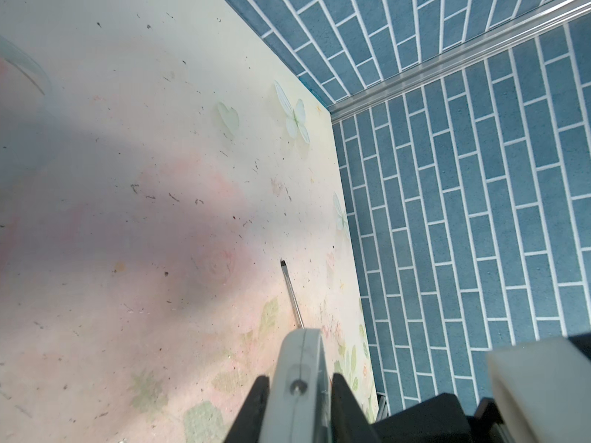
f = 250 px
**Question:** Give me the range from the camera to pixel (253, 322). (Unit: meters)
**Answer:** 0.264m

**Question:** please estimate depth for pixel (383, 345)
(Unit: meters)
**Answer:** 0.638m

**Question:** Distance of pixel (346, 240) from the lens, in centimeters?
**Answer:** 58.8cm

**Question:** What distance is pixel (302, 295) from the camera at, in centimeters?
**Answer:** 36.3cm

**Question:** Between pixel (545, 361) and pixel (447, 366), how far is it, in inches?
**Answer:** 25.5in

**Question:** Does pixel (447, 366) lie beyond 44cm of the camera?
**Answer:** Yes

